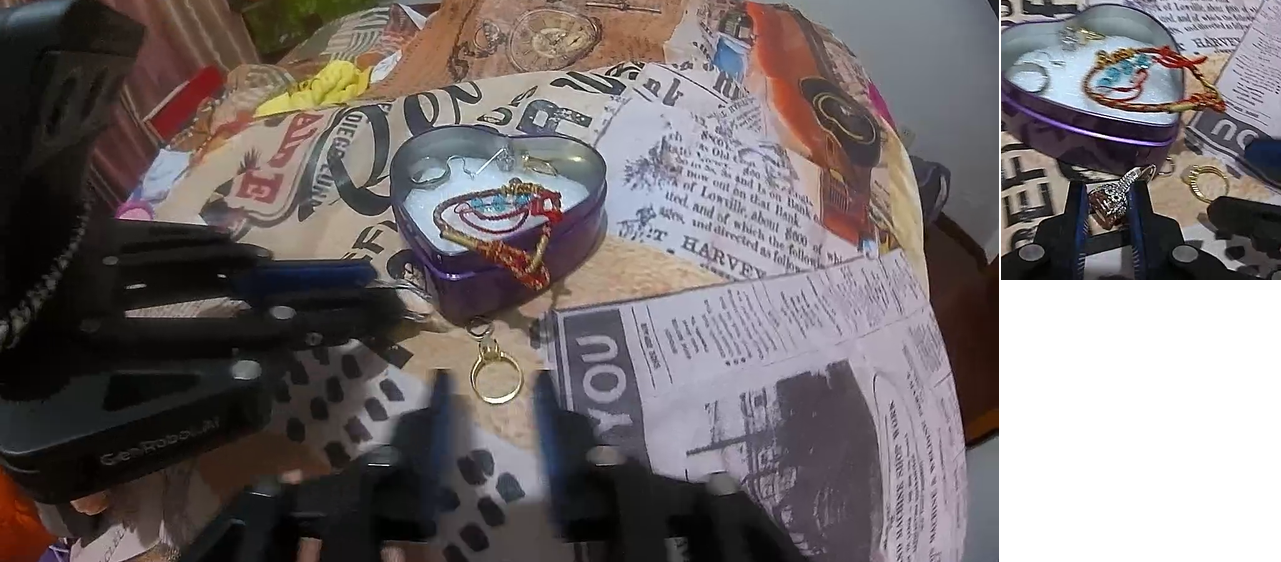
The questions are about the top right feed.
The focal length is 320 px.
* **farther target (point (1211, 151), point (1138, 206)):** point (1211, 151)
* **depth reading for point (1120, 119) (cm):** 12
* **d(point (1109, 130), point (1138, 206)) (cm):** 4
